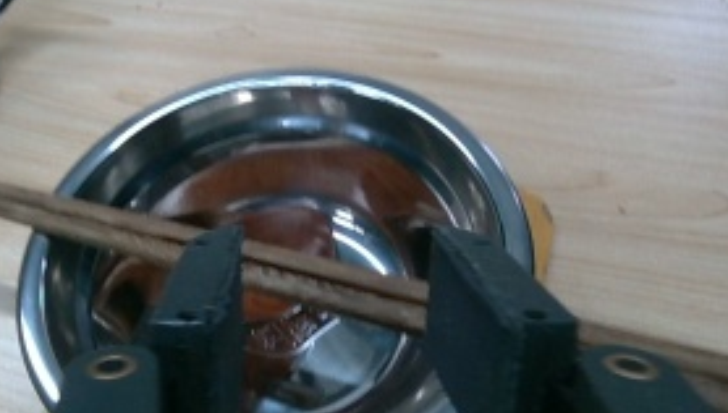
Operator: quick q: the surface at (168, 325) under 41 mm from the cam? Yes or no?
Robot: no
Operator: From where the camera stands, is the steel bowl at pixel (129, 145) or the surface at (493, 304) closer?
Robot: the surface at (493, 304)
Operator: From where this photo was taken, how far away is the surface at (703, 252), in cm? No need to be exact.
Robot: 21 cm
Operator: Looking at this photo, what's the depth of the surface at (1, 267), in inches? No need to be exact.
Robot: 8 in
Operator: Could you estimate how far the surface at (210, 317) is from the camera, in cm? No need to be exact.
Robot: 7 cm
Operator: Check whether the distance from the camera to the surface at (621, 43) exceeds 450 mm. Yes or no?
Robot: no
